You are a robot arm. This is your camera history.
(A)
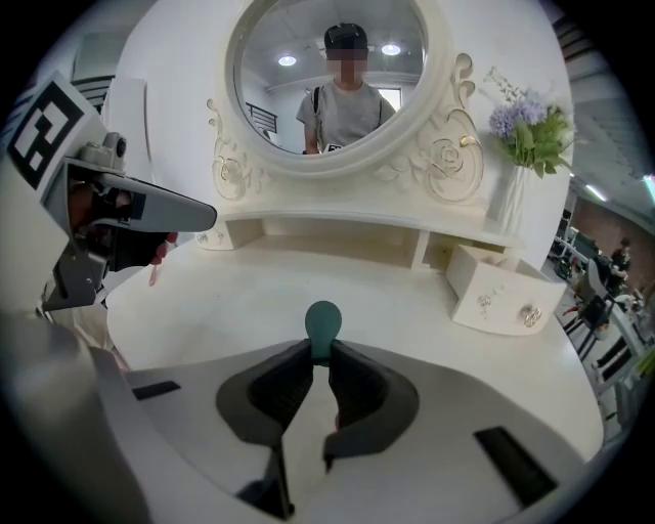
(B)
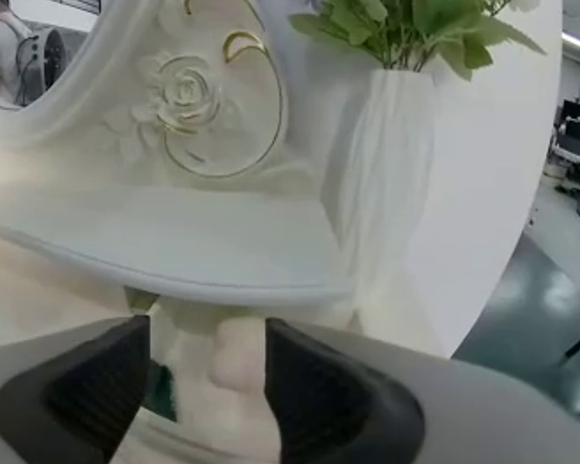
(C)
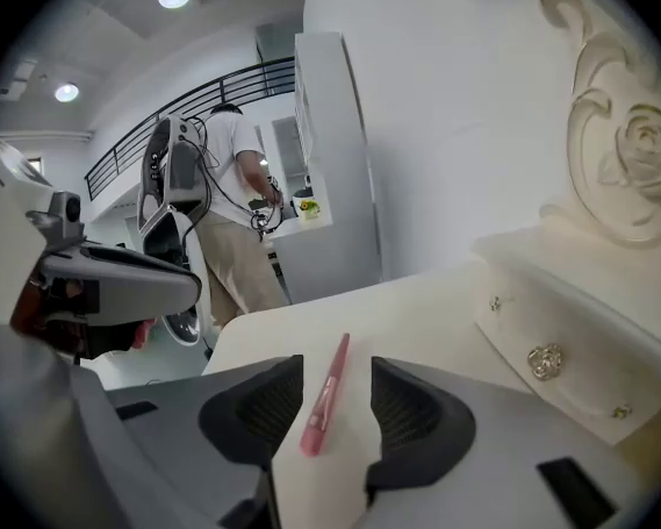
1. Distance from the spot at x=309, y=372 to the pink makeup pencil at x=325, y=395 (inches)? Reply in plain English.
Roughly 1.4 in in a straight line.
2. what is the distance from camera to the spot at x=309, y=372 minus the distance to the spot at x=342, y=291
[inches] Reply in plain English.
Depth difference is -37.0 in.
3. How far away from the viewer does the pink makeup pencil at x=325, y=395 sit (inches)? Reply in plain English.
The camera is 4.7 in from the pink makeup pencil at x=325, y=395.
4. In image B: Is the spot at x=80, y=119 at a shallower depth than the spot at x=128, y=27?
No
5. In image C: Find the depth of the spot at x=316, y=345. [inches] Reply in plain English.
7.0 in.
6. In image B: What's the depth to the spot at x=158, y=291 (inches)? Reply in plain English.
It's roughly 5.9 in from the lens.
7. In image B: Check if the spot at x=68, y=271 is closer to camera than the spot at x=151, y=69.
No
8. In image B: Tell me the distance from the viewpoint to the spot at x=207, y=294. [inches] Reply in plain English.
5.9 in or so.
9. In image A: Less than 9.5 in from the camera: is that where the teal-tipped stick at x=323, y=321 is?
Yes
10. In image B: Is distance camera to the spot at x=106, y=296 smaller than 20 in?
Yes
